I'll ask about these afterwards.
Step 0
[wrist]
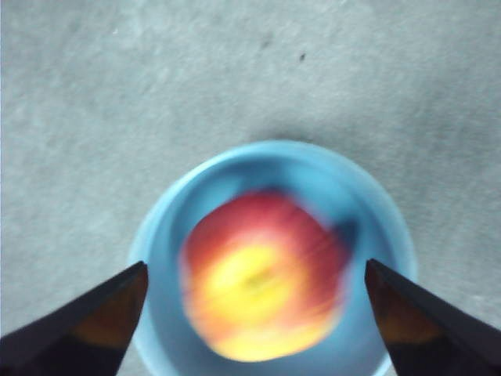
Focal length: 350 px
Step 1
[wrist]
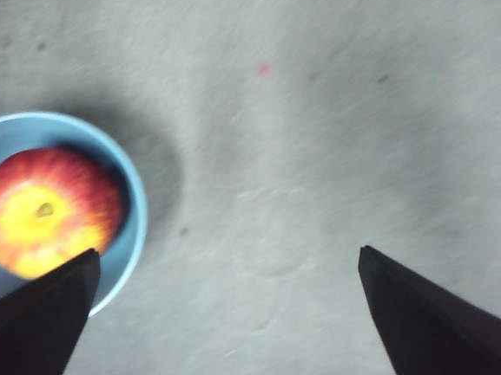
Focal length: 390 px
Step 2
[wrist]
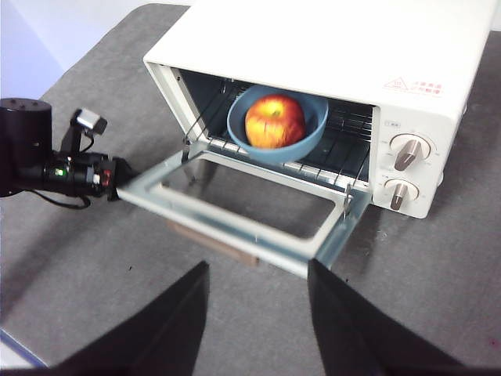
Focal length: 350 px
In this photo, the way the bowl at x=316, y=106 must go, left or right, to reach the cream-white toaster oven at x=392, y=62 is right.
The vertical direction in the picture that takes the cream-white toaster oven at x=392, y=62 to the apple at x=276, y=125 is down.
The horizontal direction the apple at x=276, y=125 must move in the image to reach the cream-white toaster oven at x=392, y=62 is right.
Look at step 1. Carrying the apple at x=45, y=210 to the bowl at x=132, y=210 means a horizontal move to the right in the frame.
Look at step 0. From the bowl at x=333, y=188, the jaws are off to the left as seen in the photo.
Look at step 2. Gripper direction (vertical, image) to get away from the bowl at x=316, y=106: down.
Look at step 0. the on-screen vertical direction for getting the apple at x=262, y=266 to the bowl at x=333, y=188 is up
